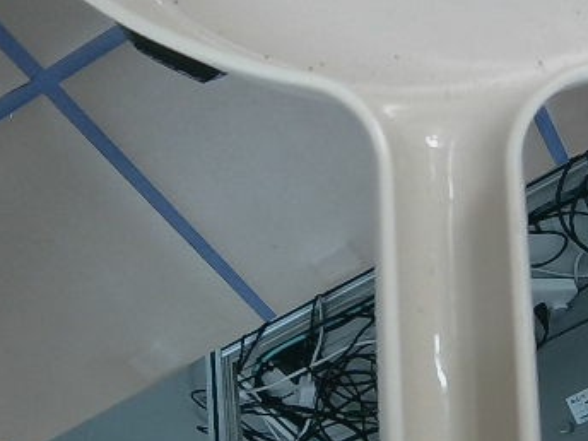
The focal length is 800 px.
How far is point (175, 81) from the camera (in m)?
0.475
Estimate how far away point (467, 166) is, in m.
0.165
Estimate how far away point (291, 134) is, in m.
0.517
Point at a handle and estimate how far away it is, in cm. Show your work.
Location: (455, 322)
Opposite edges: (381, 396), (535, 390)
Span in pixels = sqrt((535 - 381)^2 + (396 - 390)^2) = 154 px
Real span ≈ 2.9 cm
Depth = focal length * real span / span in pixels = 800 * 2.9 / 154 = 15.1 cm
